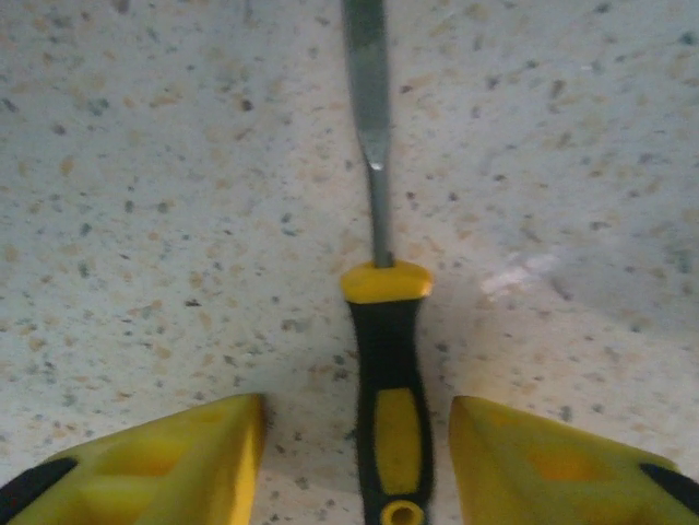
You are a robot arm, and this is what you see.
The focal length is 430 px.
distance from camera to the spot at pixel (140, 207) in centimeters? Return JSON. -> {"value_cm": 8.2}
how far is it the spot at pixel (418, 480) to the spot at pixel (612, 224)
[centimeters] Return JSON. -> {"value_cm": 6.4}
Need depth of the spot at pixel (612, 224) from the camera. [centimeters] Return JSON. -> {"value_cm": 8.6}
Say the depth of the spot at pixel (55, 212). [centimeters] Return JSON. -> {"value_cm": 8.1}
From where this photo was taken, how far away is the spot at pixel (52, 232) in centimeters? Return JSON. -> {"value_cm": 8.2}
At what distance from the camera does the spot at pixel (654, 418) appear in centimeters? Return JSON. -> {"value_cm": 9.6}
How far does the spot at pixel (359, 206) lie from the point of view of this shot in centimeters? Return JSON. -> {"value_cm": 8.3}
